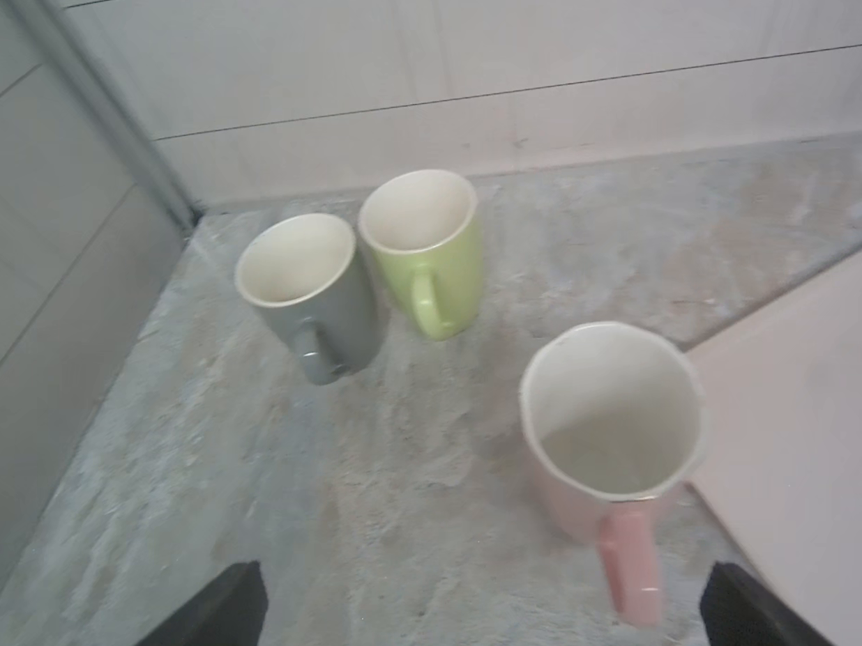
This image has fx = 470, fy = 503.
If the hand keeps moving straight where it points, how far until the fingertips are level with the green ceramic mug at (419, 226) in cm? It's 29.0 cm.
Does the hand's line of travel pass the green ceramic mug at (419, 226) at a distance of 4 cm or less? no
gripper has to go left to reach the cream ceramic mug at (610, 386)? no
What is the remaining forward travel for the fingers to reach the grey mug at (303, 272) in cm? Roughly 26.2 cm.
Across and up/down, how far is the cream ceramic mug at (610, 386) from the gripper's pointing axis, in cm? The sideways and vertical offset from the gripper's axis to the cream ceramic mug at (610, 386) is 7.0 cm to the right and 6.6 cm down.
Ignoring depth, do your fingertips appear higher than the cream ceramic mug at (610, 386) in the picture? No.
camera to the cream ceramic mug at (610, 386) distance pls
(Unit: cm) The cream ceramic mug at (610, 386) sits about 26.3 cm away.
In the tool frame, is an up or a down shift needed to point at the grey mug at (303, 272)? In the end effector's frame, pointing straight at the grey mug at (303, 272) requires the gripper to move down.
